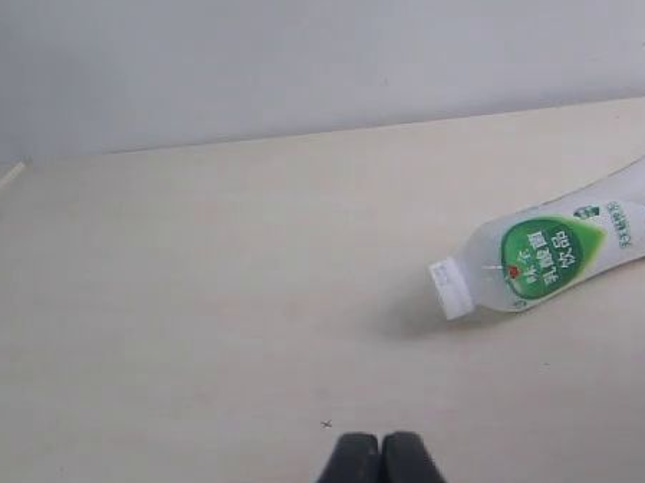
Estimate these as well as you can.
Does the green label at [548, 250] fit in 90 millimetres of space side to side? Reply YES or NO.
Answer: YES.
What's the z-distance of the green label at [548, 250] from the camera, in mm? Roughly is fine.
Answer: Roughly 453 millimetres.
